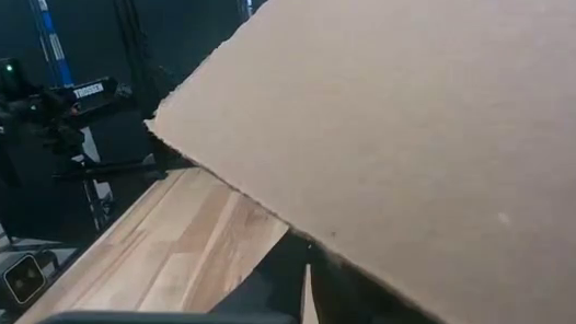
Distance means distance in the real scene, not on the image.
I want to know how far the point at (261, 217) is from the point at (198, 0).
48.9 cm
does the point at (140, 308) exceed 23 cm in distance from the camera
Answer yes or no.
yes
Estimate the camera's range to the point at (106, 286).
40.5 cm
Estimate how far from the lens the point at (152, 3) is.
75.0 cm
